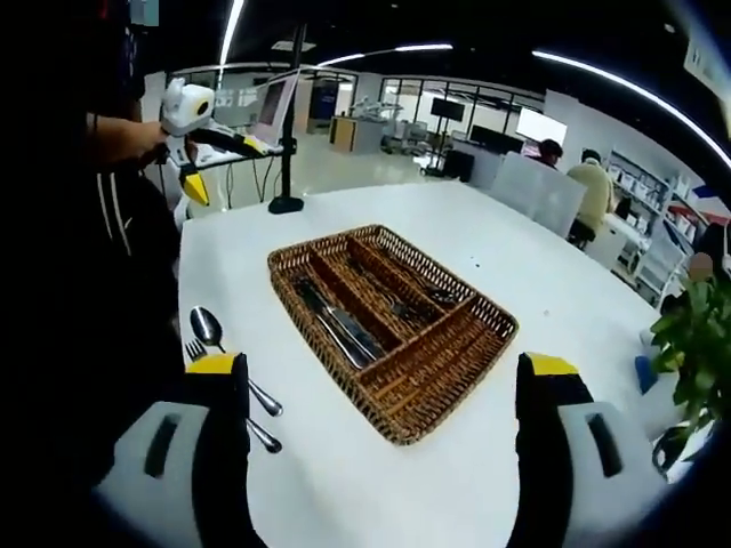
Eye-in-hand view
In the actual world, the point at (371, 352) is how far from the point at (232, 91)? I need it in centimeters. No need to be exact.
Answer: Approximately 663 cm
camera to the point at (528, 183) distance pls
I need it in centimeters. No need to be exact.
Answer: Approximately 92 cm
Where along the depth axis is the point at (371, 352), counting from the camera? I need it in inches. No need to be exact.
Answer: Approximately 12 in
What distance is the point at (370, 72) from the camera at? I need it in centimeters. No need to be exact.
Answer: Approximately 526 cm
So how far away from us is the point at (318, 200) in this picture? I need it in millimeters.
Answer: Approximately 703 mm
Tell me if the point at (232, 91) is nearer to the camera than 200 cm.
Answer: No
